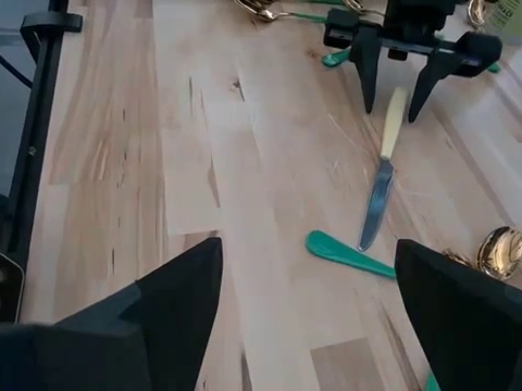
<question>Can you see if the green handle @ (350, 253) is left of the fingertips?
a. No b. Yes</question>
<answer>a</answer>
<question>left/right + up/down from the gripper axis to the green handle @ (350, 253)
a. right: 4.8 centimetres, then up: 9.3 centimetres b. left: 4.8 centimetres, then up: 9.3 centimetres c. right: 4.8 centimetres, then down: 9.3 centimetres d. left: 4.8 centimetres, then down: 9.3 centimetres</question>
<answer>c</answer>
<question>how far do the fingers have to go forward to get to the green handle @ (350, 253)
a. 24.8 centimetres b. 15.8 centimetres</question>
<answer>b</answer>
